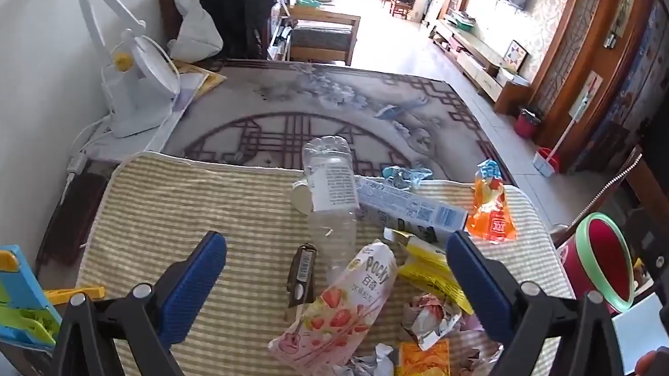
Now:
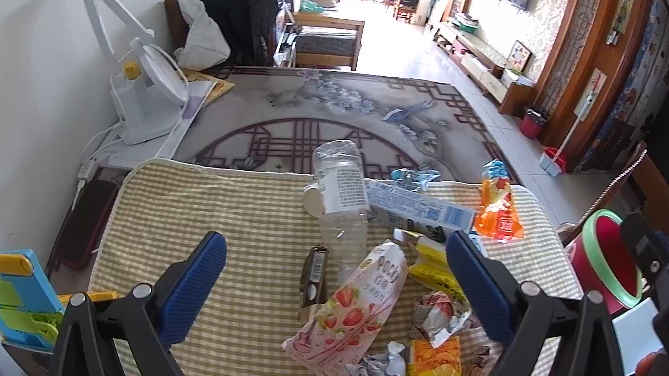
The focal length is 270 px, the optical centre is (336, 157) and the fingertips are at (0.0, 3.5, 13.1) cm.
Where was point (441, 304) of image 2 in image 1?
[430, 307]
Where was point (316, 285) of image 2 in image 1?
[303, 285]
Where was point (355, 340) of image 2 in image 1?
[343, 342]
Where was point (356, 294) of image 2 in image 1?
[344, 295]
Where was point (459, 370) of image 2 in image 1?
[448, 374]
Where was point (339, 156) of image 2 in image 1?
[330, 153]
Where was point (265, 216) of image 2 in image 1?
[253, 212]
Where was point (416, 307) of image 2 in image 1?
[406, 308]
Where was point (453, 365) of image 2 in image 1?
[442, 368]
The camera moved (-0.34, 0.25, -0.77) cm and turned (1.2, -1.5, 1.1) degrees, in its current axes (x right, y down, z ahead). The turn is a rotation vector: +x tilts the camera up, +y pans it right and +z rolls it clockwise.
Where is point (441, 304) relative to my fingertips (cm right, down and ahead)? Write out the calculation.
Match in image 1: (430, 307)
Lens distortion: too large to triangulate
Depth by eye: about 22.5 cm
Right of the camera: about 10.5 cm
Down from the camera: about 14.7 cm
Offset = (right, down, depth) - fingertips = (10.5, 14.7, 22.5) - (0.0, 3.5, 13.1) = (10.5, 11.2, 9.4) cm
Between the fingers? no
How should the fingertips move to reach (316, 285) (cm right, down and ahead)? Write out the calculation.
Match in image 1: (303, 285)
Lens distortion: small
Corrected for the turn = (303, 285) rotated by (-1.2, 1.5, -1.1) degrees = (312, 292)
Shift in y = 292 - 285 = 7 px, too small to triangulate
Depth by eye: about 25.7 cm
Right of the camera: about -2.1 cm
Down from the camera: about 13.4 cm
Offset = (right, down, depth) - fingertips = (-2.1, 13.4, 25.7) - (0.0, 3.5, 13.1) = (-2.1, 9.9, 12.6) cm
Between the fingers? no
